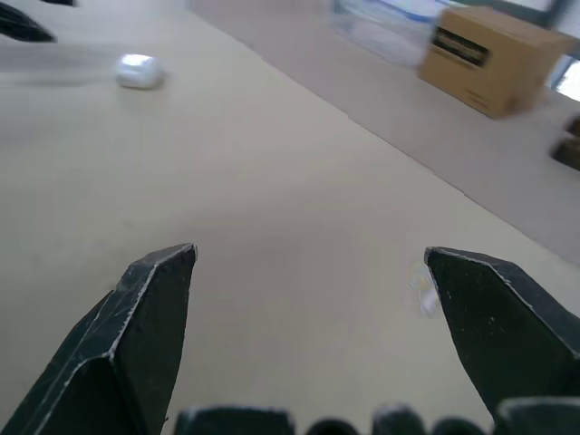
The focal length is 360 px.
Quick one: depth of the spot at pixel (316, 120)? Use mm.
359 mm.
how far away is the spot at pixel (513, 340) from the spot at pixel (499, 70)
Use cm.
43.4 cm.
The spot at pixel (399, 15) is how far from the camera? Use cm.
47.8 cm.
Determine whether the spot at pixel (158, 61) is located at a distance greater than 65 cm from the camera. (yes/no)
No.
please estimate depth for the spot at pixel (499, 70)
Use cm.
40.3 cm.
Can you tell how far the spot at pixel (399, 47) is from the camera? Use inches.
20.0 in.
